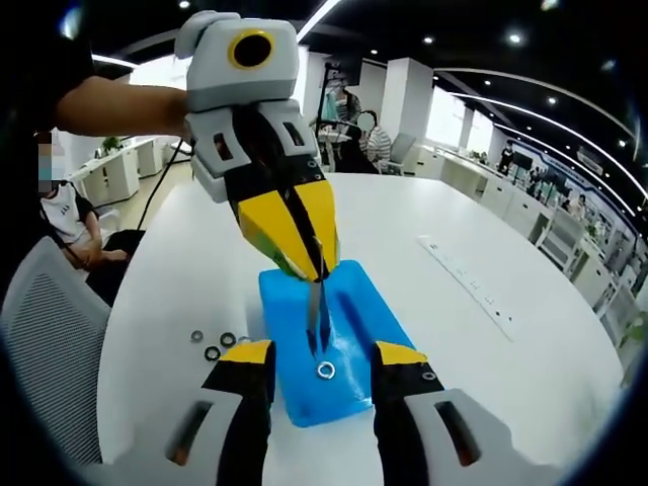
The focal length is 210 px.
As far as I can tell, pixel <313, 428> is 141 mm from the camera.
As far as I can tell, the tweezers at <315, 304> are 108 mm from the camera.
As far as I can tell, the washer at <326, 371> is 192 mm from the camera.
As far as I can tell, pixel <489, 140> is 4417 mm from the camera.
As far as I can tell, the blue container at <380, 315> is 214 mm from the camera.
